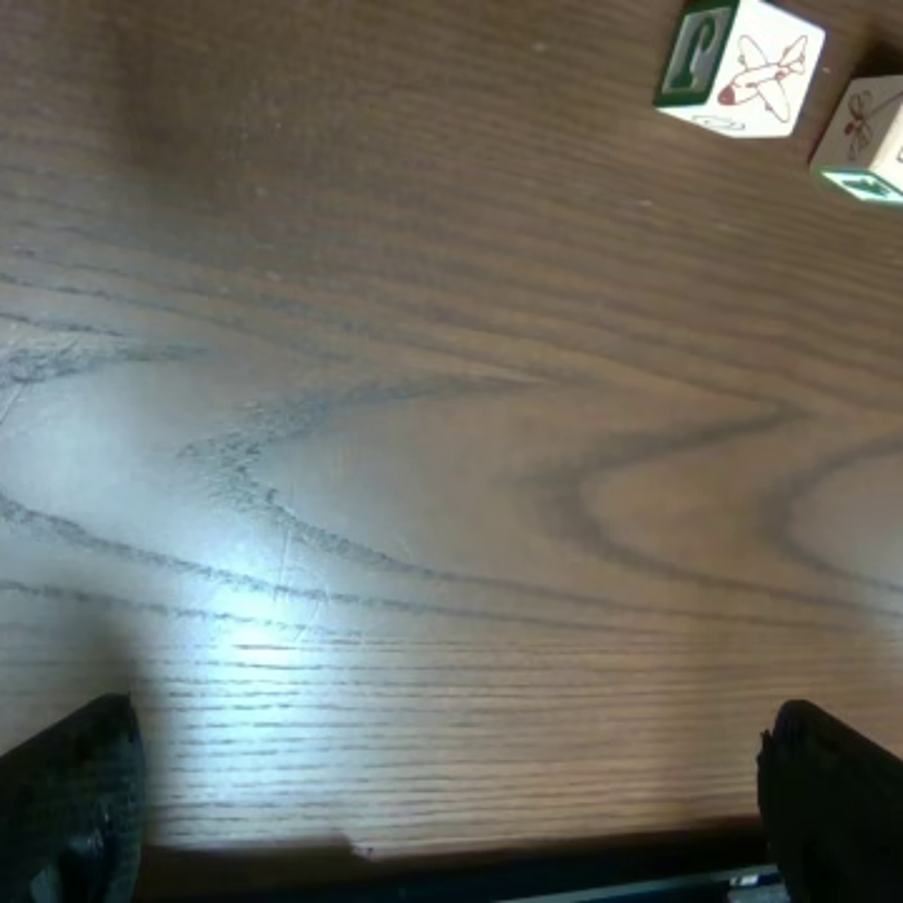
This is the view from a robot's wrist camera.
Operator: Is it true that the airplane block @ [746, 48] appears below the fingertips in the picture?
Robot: No.
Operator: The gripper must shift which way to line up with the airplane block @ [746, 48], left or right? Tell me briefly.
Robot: I'm going with right.
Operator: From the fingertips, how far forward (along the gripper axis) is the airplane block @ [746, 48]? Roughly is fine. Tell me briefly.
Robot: The airplane block @ [746, 48]: 177 millimeters.
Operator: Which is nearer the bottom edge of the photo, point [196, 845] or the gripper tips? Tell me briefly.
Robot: Point [196, 845] is closer to the bottom edge than the gripper tips.
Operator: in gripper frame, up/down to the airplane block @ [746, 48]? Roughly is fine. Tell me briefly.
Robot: Roughly 74 millimeters up.
